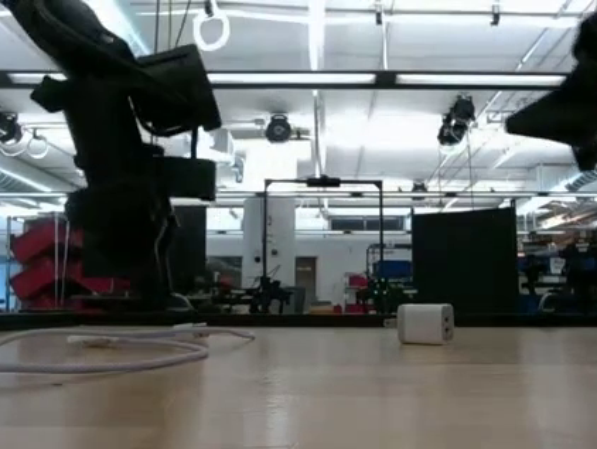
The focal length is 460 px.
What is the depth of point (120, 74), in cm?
42.4
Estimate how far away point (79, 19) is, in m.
0.39
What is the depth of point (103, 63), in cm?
42.7
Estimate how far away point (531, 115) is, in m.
0.41
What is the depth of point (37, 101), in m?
0.40
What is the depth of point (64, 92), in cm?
39.4
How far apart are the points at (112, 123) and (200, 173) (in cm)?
8.3
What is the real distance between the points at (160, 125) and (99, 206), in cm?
12.4
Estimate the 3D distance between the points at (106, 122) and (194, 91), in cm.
7.9
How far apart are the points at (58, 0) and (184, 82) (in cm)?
11.9
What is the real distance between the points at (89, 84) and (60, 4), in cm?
6.8
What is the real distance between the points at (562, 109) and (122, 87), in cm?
39.0
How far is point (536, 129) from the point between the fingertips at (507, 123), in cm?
2.6
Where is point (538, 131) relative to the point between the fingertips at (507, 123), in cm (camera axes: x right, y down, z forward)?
2.5, 0.9, -0.8
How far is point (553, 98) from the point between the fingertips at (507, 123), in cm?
4.2
